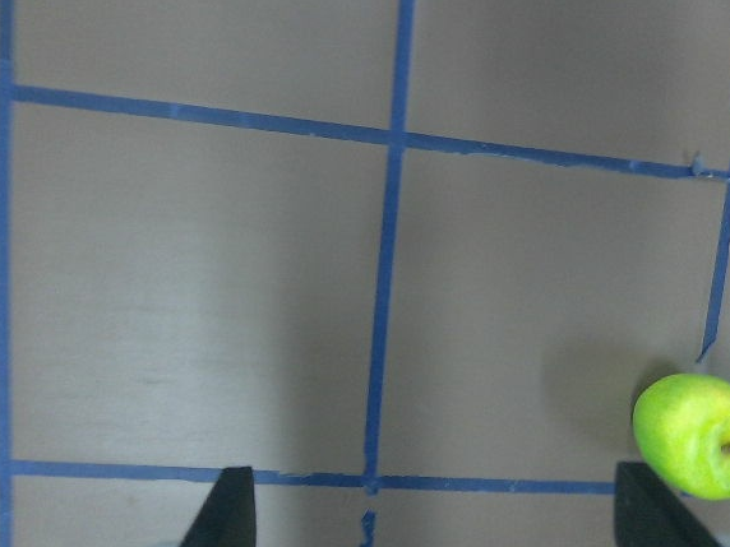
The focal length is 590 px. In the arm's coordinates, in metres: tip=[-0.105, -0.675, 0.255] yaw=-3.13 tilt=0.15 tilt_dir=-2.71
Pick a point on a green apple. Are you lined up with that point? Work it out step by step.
Green apple: at (703, 435)
Where the gripper would land: (355, 325)
Error right in the image ≈ 0.235 m
Error up in the image ≈ -0.078 m
Image right, in the arm's axes = (cos(yaw), sin(yaw)) = (cos(-3.13), sin(-3.13)) = (-1.000, -0.012)
Image up, in the arm's axes = (-sin(yaw), cos(yaw)) = (0.012, -1.000)
Move = error right · image right + error up · image up = 0.235 · (-1.000, -0.012) + (-0.078) · (0.012, -1.000) = (-0.236, 0.075) m
New position = tip + move = (-0.105, -0.675) + (-0.236, 0.075) = (-0.341, -0.600) m
Distance to move = √((-0.236)² + 0.075²) = 0.248 m
Lined up (within 0.02 m)? 0.248 ≥ 0.02, so no
